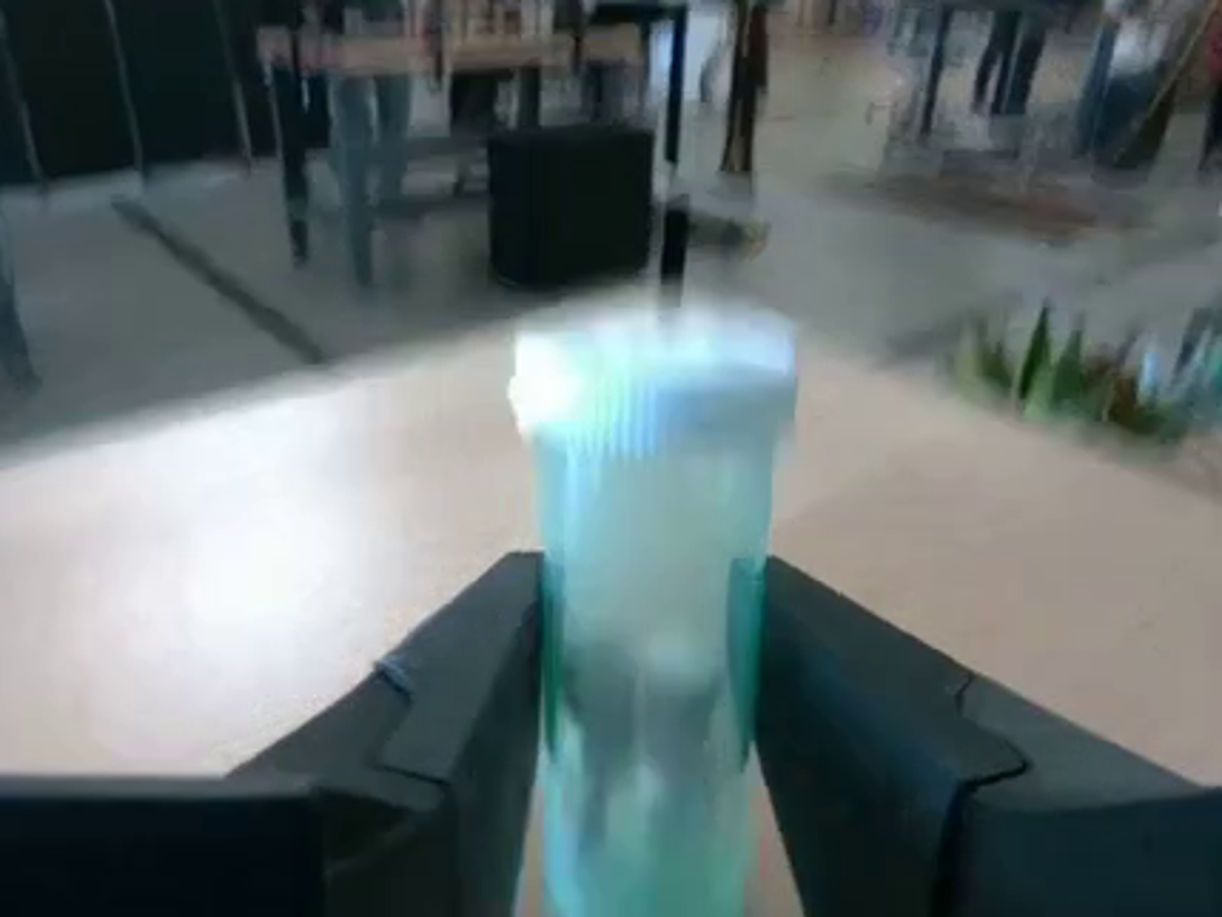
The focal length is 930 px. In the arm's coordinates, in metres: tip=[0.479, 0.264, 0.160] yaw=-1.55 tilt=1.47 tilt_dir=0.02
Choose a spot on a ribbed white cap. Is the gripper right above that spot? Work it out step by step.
Ribbed white cap: at (645, 380)
Where the gripper would land: (657, 601)
Offset right in the image ~ -0.003 m
Offset up in the image ~ -0.010 m, ignoring height (the point only appears above the landing spot because of the viewpoint)
Image right, in the arm's axes = (cos(yaw), sin(yaw)) = (cos(-1.55), sin(-1.55)) = (0.021, -1.000)
Image up, in the arm's axes = (-sin(yaw), cos(yaw)) = (1.000, 0.021)
Move = offset right * image right + offset up * image up = -0.003 * (0.021, -1.000) + (-0.010) * (1.000, 0.021) = (-0.010, 0.003) m
Target = tip + move = (0.479, 0.264) + (-0.010, 0.003) = (0.469, 0.267) m
Distance to move = sqrt((-0.010)**2 + 0.003**2) = 0.010 m
Lined up (within 0.02 m)? 0.010 < 0.02, so yes
